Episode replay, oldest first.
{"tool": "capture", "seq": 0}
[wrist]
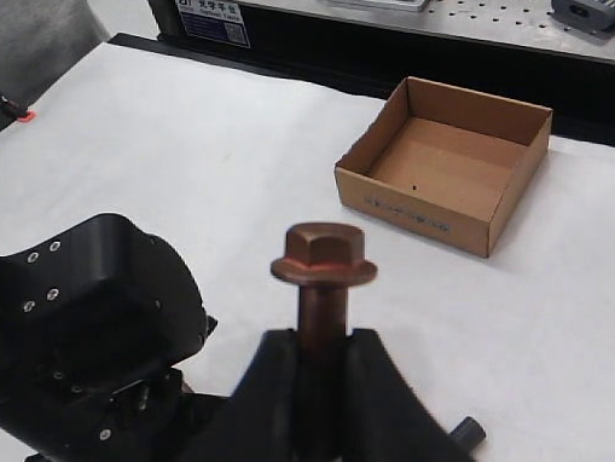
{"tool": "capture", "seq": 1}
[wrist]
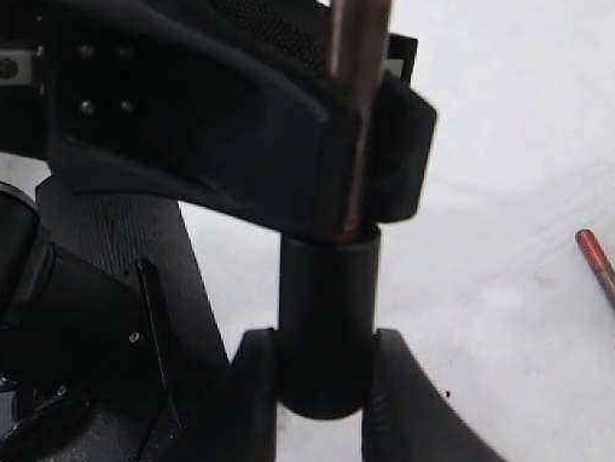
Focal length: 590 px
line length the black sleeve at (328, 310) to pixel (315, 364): 11mm.
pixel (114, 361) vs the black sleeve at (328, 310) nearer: The black sleeve at (328, 310).
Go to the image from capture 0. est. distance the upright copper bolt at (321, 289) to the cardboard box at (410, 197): 409mm.
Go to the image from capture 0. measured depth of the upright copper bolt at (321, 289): 105mm.
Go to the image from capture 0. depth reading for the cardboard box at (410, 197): 504mm.
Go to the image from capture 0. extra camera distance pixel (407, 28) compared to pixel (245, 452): 569mm.
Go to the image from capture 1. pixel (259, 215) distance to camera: 99mm.
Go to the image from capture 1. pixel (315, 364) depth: 104mm.
